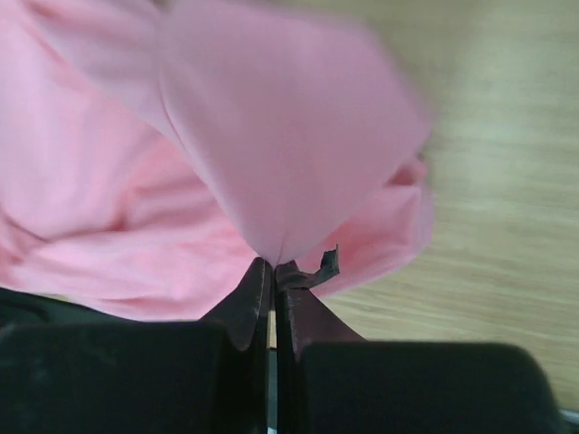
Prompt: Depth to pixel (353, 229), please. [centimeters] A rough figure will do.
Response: 27 cm.

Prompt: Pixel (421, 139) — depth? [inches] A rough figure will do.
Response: 10 in.

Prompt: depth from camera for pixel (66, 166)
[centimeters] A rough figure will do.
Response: 31 cm.

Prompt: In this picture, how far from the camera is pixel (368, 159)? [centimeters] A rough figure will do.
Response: 26 cm.

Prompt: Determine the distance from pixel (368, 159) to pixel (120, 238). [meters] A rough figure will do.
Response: 0.21 m.

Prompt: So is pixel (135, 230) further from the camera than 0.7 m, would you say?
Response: No.

